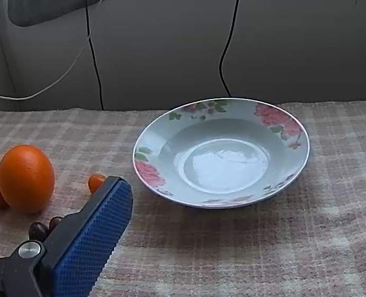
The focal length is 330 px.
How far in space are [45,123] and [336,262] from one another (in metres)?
0.43

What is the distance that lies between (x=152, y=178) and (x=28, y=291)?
244 mm

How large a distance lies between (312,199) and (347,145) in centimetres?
9.8

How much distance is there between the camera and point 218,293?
0.23 metres

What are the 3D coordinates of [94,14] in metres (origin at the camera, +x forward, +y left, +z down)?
(0.528, 0.164, -0.224)

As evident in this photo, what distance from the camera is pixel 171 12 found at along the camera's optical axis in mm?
507

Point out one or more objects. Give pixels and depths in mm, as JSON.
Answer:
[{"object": "floral plate", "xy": [220, 159], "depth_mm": 353}]

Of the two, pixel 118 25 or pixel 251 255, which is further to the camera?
pixel 118 25

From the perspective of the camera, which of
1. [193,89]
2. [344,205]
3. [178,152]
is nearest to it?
[344,205]

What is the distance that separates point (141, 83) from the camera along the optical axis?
0.59 meters

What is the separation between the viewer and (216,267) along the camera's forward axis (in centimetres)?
24.9

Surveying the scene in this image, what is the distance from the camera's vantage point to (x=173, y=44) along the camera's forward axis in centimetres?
53.6

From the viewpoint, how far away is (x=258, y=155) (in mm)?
344

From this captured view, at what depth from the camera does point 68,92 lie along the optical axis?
0.63 meters

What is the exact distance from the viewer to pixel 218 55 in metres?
0.54

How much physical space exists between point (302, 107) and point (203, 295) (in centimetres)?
29.6

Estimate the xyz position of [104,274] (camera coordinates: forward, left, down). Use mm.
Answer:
(256, 69, 106)

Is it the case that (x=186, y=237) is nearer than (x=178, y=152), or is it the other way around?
(x=186, y=237)
